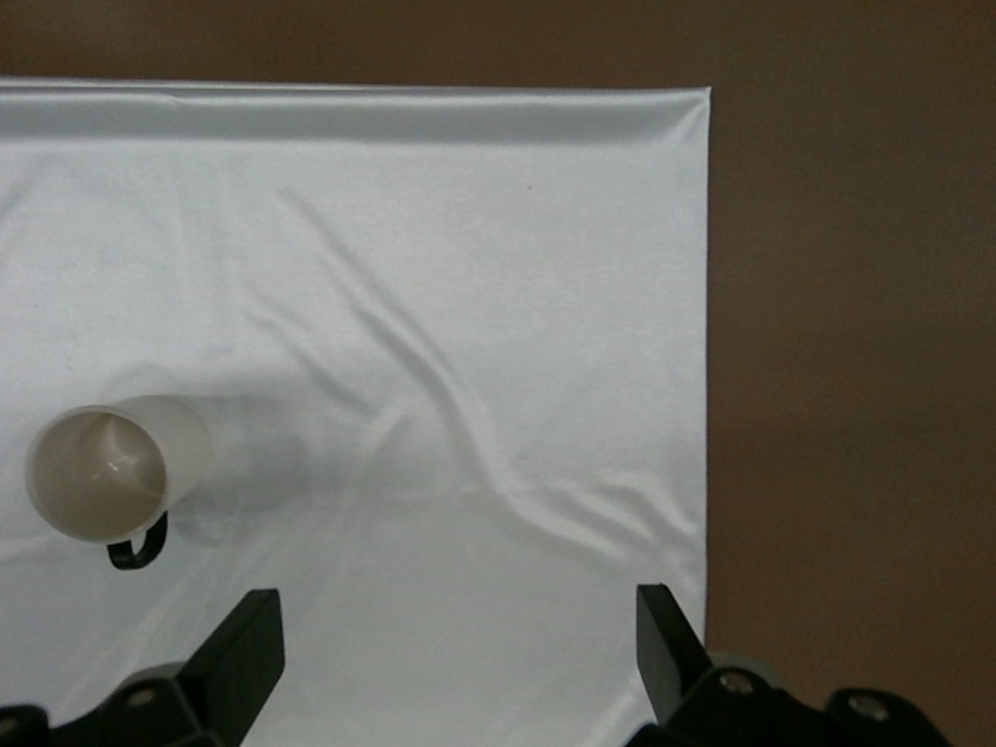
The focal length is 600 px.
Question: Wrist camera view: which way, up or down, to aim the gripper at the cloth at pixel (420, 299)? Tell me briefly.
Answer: In the picture, up.

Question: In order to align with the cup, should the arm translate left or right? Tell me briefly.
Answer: For the cup, it's left.

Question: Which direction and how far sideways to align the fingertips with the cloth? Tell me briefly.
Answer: Around 5.2 cm left.

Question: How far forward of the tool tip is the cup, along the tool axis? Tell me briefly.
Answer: 31.3 cm or so.

